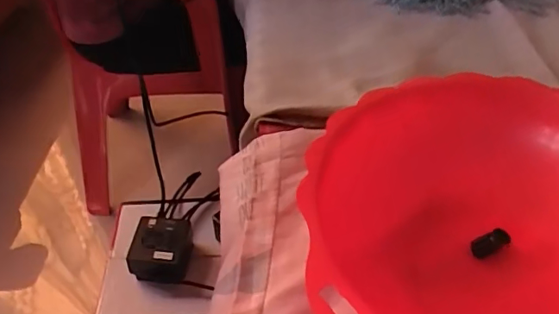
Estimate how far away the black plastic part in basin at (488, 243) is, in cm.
35.5
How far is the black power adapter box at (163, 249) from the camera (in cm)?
72.2
